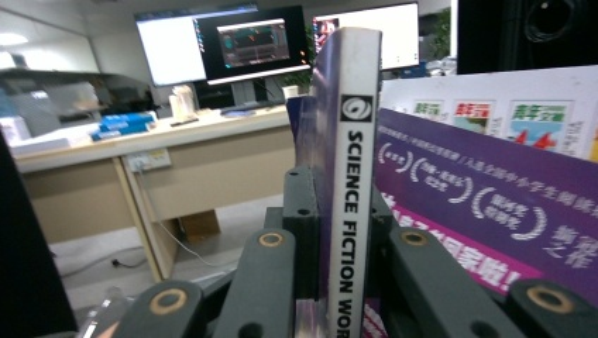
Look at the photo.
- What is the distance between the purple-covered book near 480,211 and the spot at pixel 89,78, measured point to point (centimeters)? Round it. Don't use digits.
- Five hundred fifty-two centimetres.
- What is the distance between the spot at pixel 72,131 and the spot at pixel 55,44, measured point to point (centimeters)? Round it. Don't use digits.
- Three hundred ninety-eight centimetres.
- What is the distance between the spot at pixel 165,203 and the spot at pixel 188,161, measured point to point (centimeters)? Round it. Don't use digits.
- Twenty-four centimetres.
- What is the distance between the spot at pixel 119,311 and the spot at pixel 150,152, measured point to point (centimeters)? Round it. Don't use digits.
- One hundred twenty-four centimetres.
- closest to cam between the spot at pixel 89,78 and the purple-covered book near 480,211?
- The purple-covered book near 480,211.
